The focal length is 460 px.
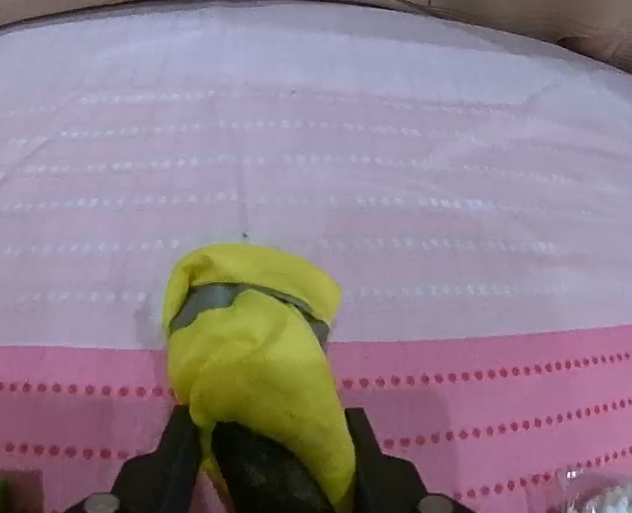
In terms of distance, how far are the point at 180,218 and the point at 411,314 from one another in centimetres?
8.8

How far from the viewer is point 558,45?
27.8cm

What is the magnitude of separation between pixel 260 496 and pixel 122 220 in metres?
0.108

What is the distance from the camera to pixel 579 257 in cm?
18.4

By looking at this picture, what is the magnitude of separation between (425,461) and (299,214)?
0.096m

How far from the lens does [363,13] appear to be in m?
0.249

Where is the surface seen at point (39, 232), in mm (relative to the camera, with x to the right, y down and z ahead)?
(-101, -11, 147)

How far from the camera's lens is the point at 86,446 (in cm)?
11.3

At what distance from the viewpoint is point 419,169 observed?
7.47 inches

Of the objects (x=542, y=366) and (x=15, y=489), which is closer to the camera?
(x=15, y=489)

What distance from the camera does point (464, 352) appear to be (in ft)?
0.494

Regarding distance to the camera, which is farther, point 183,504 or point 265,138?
point 265,138

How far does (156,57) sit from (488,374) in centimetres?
20.3

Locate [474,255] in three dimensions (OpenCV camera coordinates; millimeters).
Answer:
(62, -1, 173)

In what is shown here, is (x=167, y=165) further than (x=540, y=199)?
No

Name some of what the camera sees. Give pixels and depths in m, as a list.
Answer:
- yellow soft toy [261,371]: 0.101 m
- pink bedsheet [575,393]: 0.150 m

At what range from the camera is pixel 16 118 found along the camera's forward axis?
173 mm

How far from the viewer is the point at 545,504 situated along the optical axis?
12.7cm
